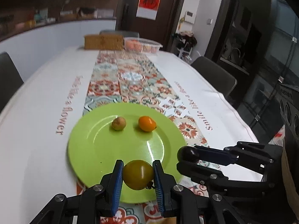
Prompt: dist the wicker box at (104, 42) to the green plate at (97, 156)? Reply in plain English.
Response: About 76.6 cm.

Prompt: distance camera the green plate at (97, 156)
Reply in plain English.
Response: Depth: 21.5 cm.

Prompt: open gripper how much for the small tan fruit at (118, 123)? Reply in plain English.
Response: I'd put it at 2.7 cm.

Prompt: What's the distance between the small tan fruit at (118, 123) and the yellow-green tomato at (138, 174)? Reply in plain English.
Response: roughly 16.2 cm

